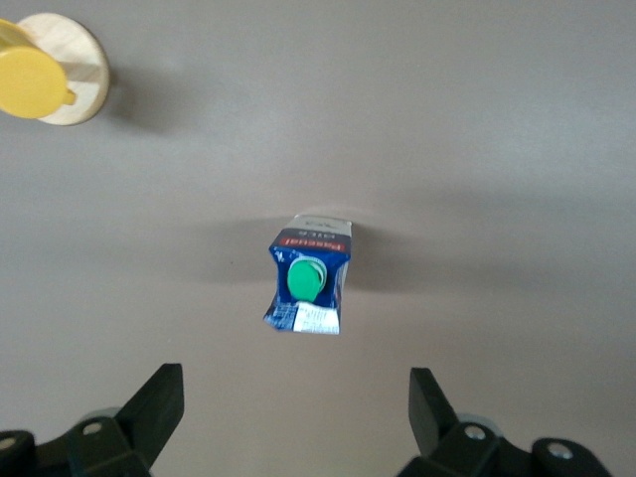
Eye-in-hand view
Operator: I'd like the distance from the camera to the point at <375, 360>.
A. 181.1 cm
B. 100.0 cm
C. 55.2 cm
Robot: C
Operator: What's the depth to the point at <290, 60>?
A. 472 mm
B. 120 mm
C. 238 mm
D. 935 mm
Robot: A
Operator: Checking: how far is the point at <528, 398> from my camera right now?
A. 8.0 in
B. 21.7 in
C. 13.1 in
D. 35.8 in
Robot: B
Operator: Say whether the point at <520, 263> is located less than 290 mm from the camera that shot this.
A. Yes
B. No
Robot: B
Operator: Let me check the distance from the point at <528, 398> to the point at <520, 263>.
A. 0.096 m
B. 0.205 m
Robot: B
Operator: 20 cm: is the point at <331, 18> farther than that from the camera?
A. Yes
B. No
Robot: A
